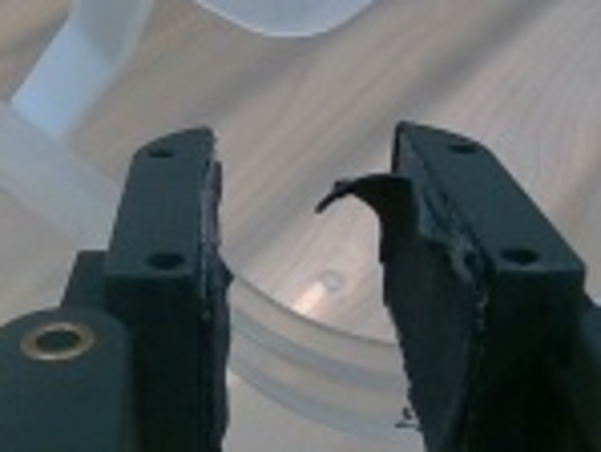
Which of the spot at pixel <288, 288> and the spot at pixel <574, 413> is at the front, depth-wise?

the spot at pixel <574, 413>

Looking at this photo, what's the depth of the spot at pixel <506, 199>?

9.4 cm

So how far away from us is the spot at pixel <429, 252> in this picture?

9.7 cm

how far is it the spot at pixel <429, 252> to the spot at pixel <288, 288>

15.3 cm

Which is the far one, the spot at pixel <155, 401> or the spot at pixel <292, 86>?

the spot at pixel <292, 86>

Measure the spot at pixel <574, 413> to the spot at pixel <155, 401>, straight line.

3.9 cm

Range to the spot at pixel <453, 94>?

30.4 cm

